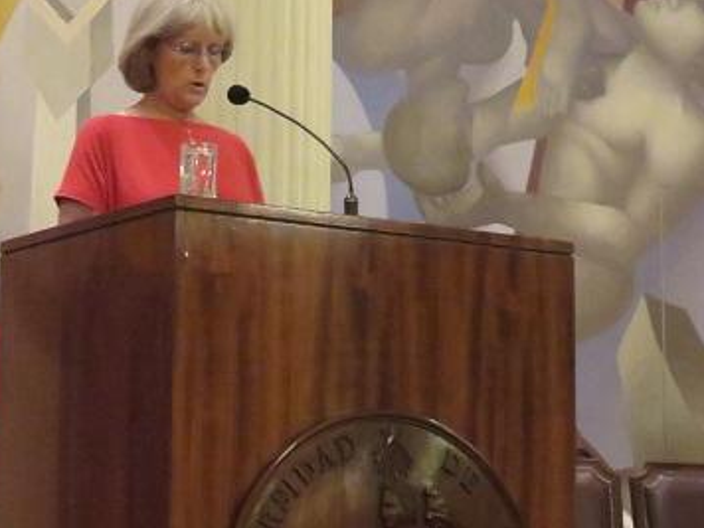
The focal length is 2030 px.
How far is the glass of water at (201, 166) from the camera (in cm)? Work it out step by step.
Endpoints: (199, 141), (199, 197)
Physical size ≈ 8.5 cm
Size in pixels = 197 − 141 = 56 px
Depth = focal length × physical size ÷ size in pixels = 2030 × 8.5 ÷ 56 = 308.1 cm
